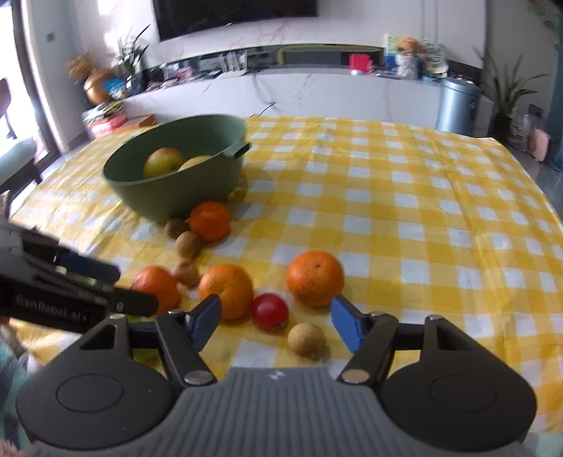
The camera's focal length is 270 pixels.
Prompt: how far is it the surface at 389,135 to the surface at 179,106
Tell me briefly.
Response: About 1778 millimeters.

Prompt: how far away is the surface at 155,50 from the surface at 162,199
Tell me briefly.
Response: Close to 2230 millimeters.

Prompt: Which one's further back, the surface at 162,199 or the surface at 367,58? Answer in a sentence.
Response: The farther one is the surface at 367,58.

Prompt: Depth reading at the surface at 478,93? Tell me briefly.
Response: Depth: 1038 millimeters.

Prompt: What's the distance to the surface at 167,127 from the camera position? Answer in a sentence.
Response: It's about 374 millimeters away.

Prompt: What's the range from the camera to the surface at 179,106? Tell me briefly.
Response: Close to 1757 millimeters.

Prompt: Which is further off, the surface at 389,135 or the surface at 155,50? Answer in a sentence.
Response: The more distant is the surface at 155,50.

